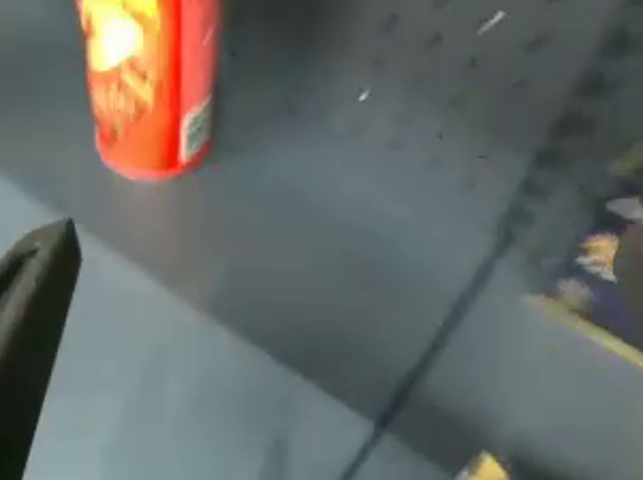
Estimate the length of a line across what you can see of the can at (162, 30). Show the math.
Real size ≈ 6.5 cm
Endpoints: (82, 30), (216, 30)
Apparent size = 216 - 82 = 134 px
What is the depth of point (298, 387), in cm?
33.8
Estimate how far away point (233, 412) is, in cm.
32.6
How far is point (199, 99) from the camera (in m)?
0.37
